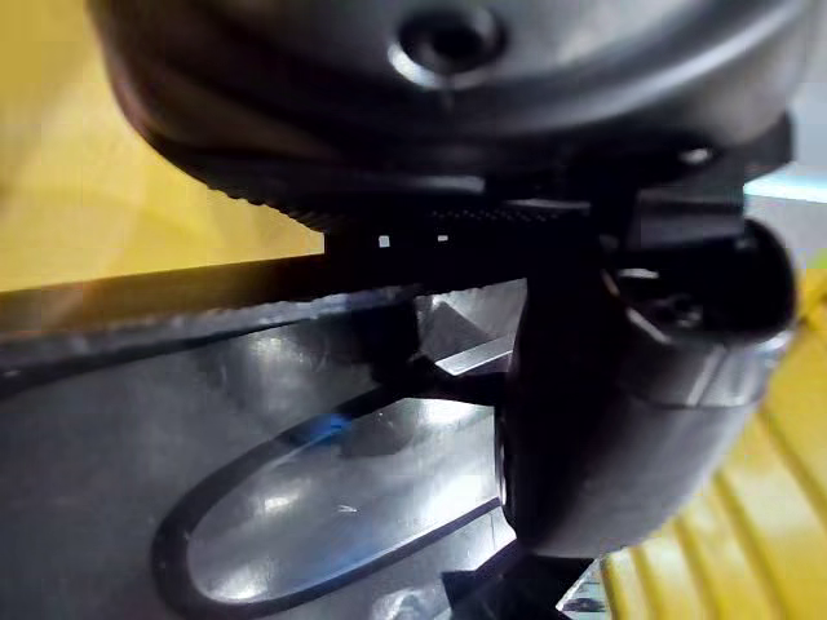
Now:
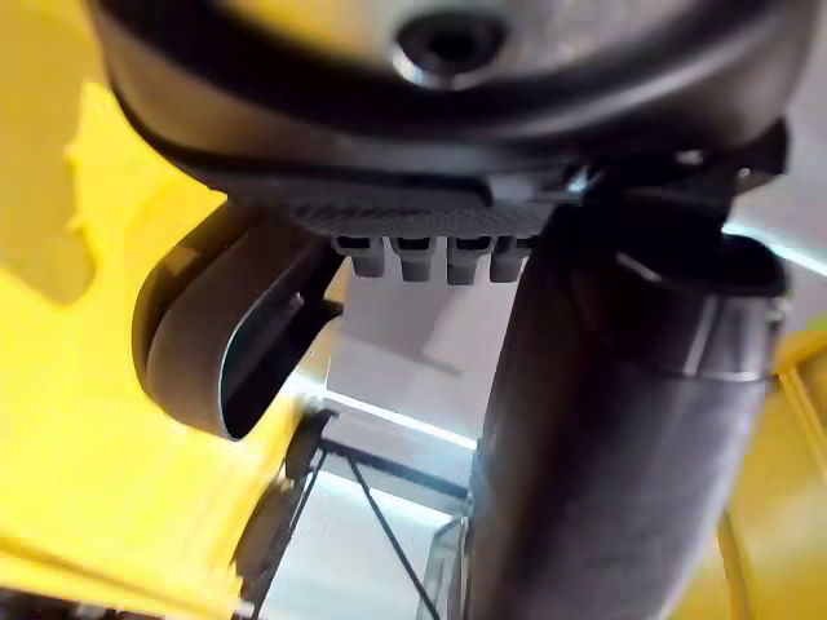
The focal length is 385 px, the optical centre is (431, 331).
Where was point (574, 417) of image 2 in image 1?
on the gripper
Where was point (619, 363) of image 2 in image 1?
on the gripper
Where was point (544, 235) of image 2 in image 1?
on the gripper
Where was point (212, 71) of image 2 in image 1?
on the gripper
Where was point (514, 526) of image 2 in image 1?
on the gripper
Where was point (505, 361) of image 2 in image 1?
on the gripper
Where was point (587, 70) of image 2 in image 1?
on the gripper
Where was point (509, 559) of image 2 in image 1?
on the gripper
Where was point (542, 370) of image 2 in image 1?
on the gripper
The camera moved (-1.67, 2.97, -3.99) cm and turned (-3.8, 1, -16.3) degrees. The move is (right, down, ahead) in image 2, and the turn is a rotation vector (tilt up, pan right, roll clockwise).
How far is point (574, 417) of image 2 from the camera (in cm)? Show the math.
Same point in image 1: it moves with the camera, so can't triangulate
Depth ~ 5.2 cm
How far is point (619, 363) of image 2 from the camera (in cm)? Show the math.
Same point in image 1: it moves with the camera, so can't triangulate
Depth ~ 4.7 cm
